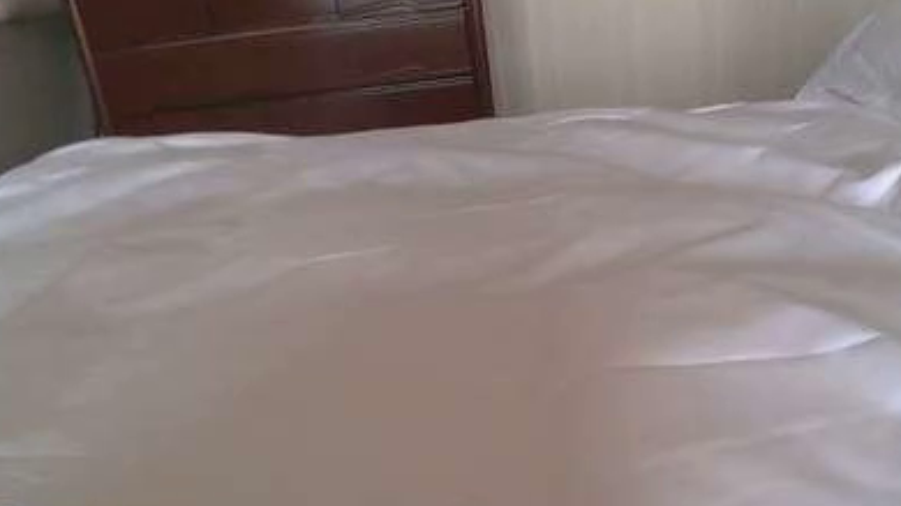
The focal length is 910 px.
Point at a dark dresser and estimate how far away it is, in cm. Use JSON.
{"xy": [340, 28], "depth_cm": 252.9}
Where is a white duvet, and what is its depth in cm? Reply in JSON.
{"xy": [802, 368], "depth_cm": 44.3}
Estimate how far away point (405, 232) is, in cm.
73.7
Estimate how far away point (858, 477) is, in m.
0.375
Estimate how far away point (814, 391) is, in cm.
42.6
